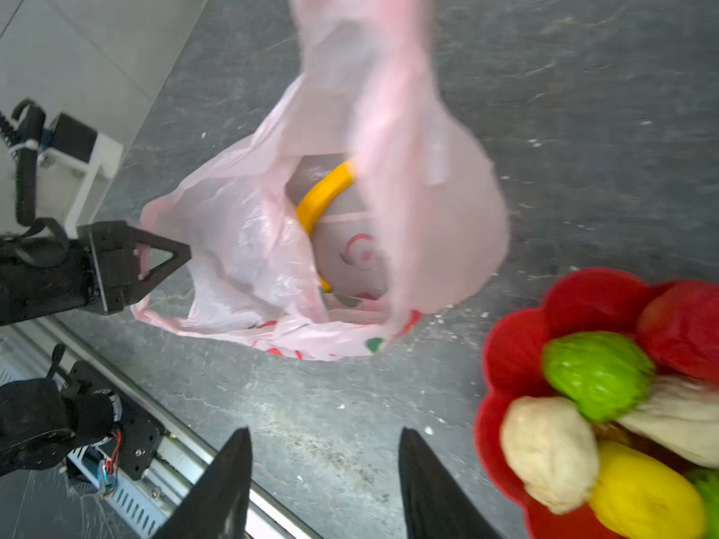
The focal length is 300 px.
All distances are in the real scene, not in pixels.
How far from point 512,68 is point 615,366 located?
1.157ft

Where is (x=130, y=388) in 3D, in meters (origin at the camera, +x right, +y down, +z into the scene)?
(-0.340, 0.166, 0.414)

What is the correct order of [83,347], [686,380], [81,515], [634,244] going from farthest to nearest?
[83,347]
[81,515]
[634,244]
[686,380]

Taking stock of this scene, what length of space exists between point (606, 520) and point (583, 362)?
4.41 inches

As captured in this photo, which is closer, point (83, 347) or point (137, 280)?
point (137, 280)

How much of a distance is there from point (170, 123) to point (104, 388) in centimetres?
43.4

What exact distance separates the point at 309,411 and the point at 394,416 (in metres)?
0.102

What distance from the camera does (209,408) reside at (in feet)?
1.271

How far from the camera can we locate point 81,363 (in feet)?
1.420

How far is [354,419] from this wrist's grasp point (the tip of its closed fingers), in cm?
28.5

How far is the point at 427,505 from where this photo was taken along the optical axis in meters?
0.071

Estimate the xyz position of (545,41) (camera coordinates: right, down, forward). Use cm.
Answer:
(23.6, -27.5, 41.8)

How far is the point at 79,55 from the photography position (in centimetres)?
47.5

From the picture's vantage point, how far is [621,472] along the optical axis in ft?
0.857

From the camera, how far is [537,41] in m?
0.420

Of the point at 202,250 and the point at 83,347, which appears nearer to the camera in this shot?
the point at 202,250

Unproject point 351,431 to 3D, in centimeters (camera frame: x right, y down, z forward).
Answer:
(-1.2, 17.7, 35.2)

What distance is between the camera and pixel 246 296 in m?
0.326

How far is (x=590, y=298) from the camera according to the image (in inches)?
12.51

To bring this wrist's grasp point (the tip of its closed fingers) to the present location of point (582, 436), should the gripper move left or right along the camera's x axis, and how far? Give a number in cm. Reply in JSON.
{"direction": "right", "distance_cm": 18.7}

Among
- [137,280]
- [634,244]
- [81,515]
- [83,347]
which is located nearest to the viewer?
[137,280]

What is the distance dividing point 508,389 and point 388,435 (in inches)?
5.28

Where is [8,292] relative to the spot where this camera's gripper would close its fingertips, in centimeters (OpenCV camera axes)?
(-22.6, -3.6, 8.5)

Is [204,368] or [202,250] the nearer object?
[202,250]

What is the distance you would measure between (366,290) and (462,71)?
12.31 inches

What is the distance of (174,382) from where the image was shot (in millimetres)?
405

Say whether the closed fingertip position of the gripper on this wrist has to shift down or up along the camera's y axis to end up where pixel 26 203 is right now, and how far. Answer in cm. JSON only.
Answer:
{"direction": "up", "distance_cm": 9.5}
